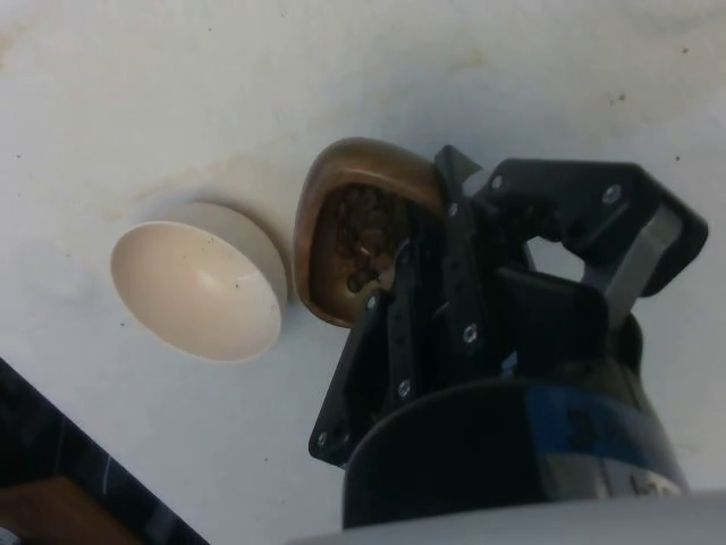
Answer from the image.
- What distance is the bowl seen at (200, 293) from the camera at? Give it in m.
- Close to 0.501 m.
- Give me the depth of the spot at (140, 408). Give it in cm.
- It's roughly 65.1 cm from the lens.
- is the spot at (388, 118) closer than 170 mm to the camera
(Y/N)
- N
